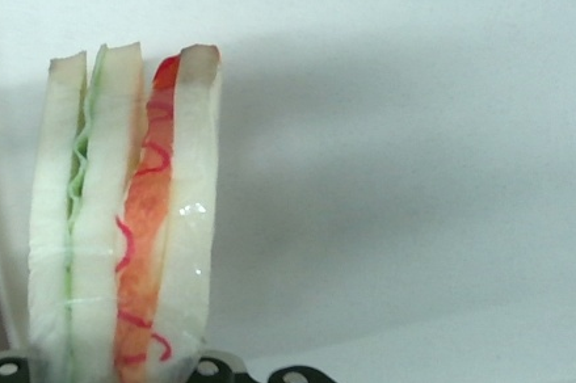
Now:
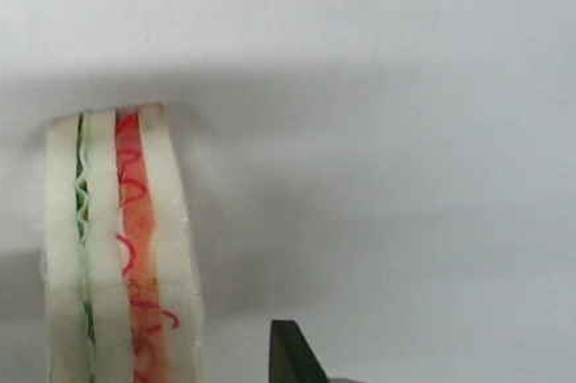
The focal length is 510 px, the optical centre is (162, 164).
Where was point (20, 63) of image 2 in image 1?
[93, 4]
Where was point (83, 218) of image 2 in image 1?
moved
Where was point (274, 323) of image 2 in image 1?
on the gripper
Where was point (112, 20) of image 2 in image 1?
out of view
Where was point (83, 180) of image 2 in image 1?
moved
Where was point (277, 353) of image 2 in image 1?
on the gripper
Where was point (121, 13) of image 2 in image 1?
out of view
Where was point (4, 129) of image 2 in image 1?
hidden
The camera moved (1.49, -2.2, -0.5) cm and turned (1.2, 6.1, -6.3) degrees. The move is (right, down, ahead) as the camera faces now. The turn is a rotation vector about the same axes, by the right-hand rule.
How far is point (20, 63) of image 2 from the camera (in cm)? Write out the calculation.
In image 1: (93, 4)
Lens distortion: small
With the camera's turn undone = (93, 4) rotated by (-1.2, -6.1, 6.3) degrees = (55, 3)
Shift in y = 3 - 63 = -60 px
Pixels from centre = 3 - 164 = -161 px
Depth = (focal length · move down - pixels from centre · move ahead) / shift = (510 · (-2.2) - (-161) · (-0.5)) / (-60) = (-1122 - 80.5) / (-60) = -1202.5 / (-60) = 20.0 cm
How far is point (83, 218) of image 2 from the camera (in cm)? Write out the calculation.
In image 1: it moved, so can't triangulate
Depth by eye ≈ 18.1 cm
